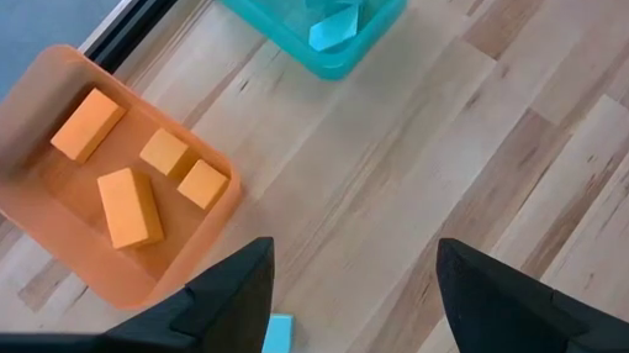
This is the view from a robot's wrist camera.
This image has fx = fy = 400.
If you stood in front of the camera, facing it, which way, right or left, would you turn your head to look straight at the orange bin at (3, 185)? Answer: Right.
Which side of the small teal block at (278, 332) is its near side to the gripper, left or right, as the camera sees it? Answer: Right.
